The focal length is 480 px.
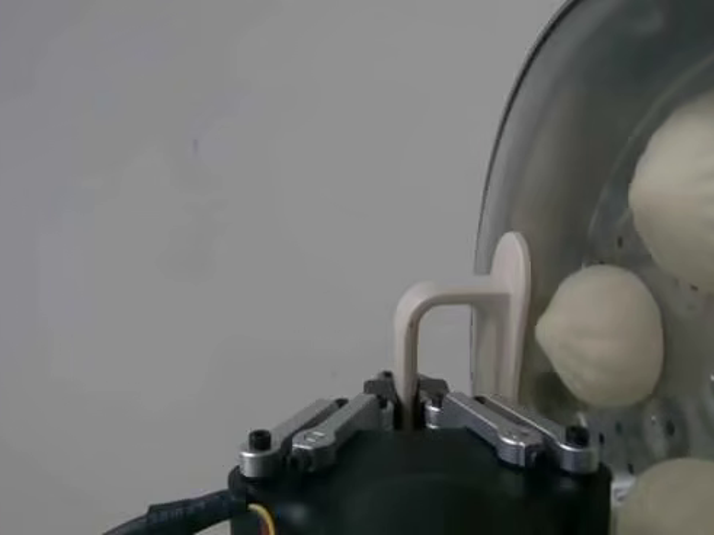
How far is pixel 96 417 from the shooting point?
50.1 centimetres

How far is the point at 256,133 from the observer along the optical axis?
461mm

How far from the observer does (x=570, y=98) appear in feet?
0.737

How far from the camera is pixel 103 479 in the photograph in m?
0.510

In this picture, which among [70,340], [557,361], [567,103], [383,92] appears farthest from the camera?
[70,340]

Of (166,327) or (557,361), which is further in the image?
(166,327)

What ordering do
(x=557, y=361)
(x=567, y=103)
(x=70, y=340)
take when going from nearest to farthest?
1. (x=567, y=103)
2. (x=557, y=361)
3. (x=70, y=340)

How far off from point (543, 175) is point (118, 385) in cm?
45.3

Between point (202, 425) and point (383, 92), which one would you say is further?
point (202, 425)

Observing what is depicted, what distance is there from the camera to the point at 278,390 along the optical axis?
496 mm

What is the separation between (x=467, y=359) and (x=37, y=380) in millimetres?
440

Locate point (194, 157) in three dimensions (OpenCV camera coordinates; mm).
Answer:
(-156, -105, 465)

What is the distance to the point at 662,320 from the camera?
0.233 meters

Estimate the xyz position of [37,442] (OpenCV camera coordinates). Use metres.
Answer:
(-0.331, 0.182, 0.504)

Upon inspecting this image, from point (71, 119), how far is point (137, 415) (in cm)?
29.7

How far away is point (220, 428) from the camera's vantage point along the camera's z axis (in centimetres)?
50.2

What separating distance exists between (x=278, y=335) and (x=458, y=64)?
0.317 meters

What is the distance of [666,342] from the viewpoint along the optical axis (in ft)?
0.760

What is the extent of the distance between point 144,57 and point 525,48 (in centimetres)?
35.9

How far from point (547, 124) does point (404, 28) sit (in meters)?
0.258

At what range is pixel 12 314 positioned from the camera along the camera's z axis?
19.17 inches

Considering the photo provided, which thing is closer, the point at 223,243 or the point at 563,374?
the point at 563,374

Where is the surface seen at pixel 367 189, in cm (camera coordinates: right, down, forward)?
(1.1, -7.6, 46.8)
